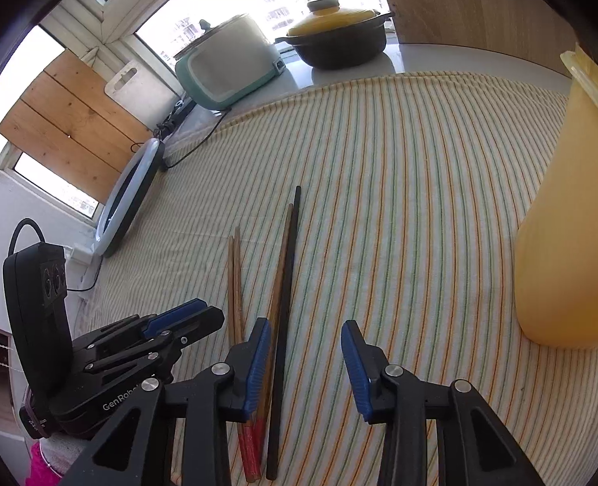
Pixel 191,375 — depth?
0.179 m
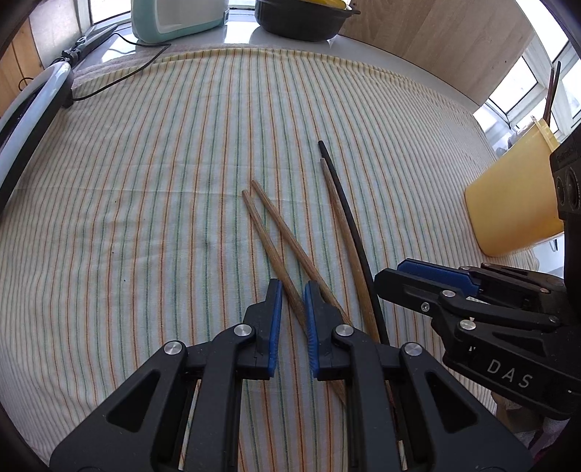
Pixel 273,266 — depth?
0.130 m
